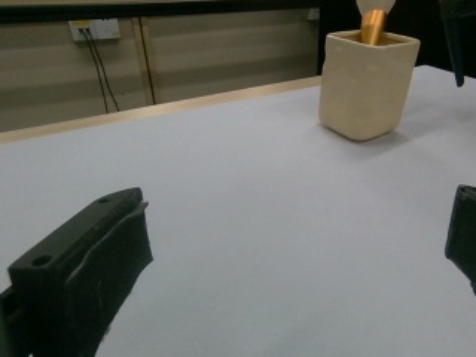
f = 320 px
**Question:** Quick check: width of the cup?
A) 6.1 cm
B) 9.7 cm
**Answer:** B)

